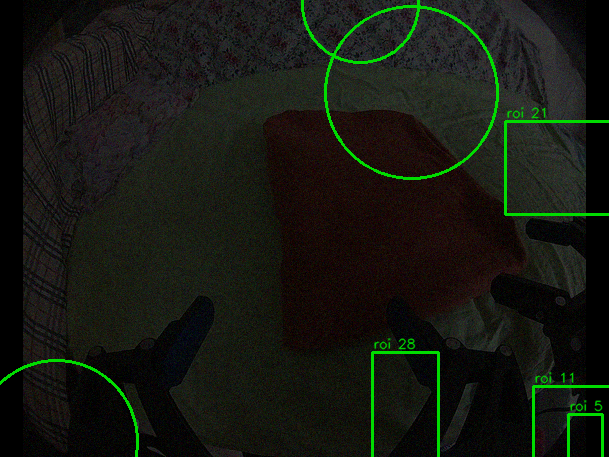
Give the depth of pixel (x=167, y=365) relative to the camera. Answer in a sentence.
That's 60 mm.
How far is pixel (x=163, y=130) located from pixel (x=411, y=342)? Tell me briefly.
Somewhere around 633 mm.
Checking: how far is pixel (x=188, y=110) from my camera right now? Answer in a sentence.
The depth is 459 mm.
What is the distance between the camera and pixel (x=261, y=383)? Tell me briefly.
About 141 mm from the camera.
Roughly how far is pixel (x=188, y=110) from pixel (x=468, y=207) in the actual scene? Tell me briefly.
Approximately 637 mm.
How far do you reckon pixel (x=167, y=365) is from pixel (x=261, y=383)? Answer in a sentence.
That's roughly 106 mm.
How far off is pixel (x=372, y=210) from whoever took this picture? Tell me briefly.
180 mm from the camera.
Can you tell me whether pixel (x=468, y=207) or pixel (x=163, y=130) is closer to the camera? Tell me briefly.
Looks like pixel (x=468, y=207).
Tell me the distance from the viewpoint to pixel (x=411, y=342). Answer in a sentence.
The depth is 80 mm.
